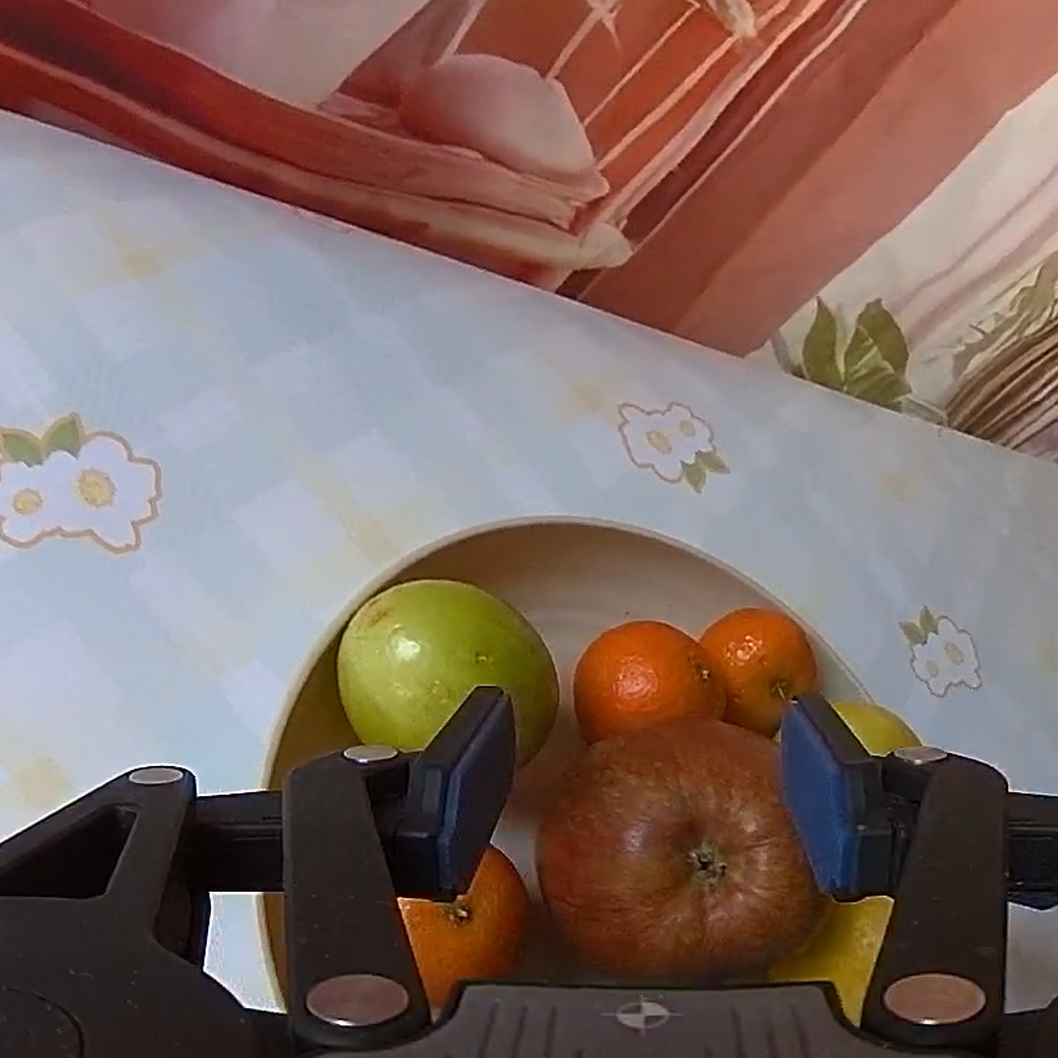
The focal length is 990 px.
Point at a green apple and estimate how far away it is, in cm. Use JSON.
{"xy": [419, 648], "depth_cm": 18.8}
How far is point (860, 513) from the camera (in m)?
0.388
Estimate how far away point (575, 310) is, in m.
0.369
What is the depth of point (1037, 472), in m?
0.520
